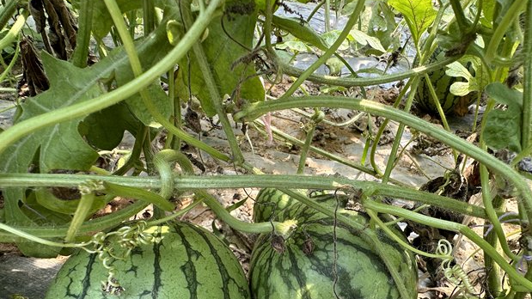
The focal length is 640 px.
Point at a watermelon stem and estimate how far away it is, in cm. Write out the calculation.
Pixel: (243, 225)
Opposite edges: (197, 196), (290, 234)
Span in the image = sqrt((290 - 197)**2 + (234 - 196)**2) = 100 px
True span ~ 9.9 cm
Depth = focal length * true span / span in the image = 640 * 9.9 / 100 = 63.4 cm
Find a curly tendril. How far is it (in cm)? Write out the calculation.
Pixel: (454, 269)
Opposite edges: (438, 241), (467, 292)
Span in the image = sqrt((467 - 438)**2 + (292 - 241)**2) = 59 px
True span ~ 5.6 cm
Depth = focal length * true span / span in the image = 640 * 5.6 / 59 = 60.7 cm
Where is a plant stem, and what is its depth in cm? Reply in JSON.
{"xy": [432, 132], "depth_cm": 53.7}
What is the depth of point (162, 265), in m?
0.632
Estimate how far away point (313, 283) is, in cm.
66.7
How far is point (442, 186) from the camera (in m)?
0.797
